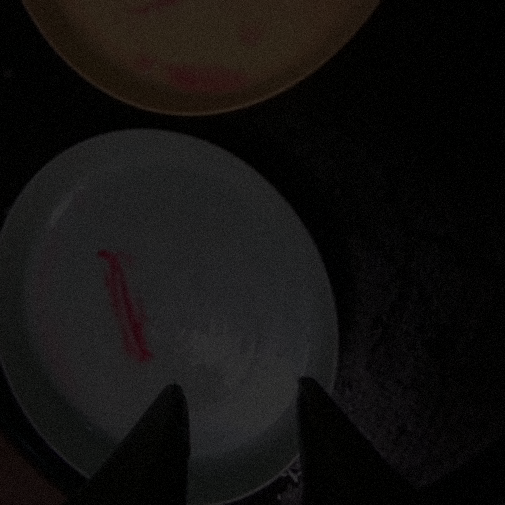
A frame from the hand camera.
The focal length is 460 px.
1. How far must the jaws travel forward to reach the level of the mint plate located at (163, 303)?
around 12.9 cm
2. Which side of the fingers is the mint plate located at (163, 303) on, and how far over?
left 3.4 cm
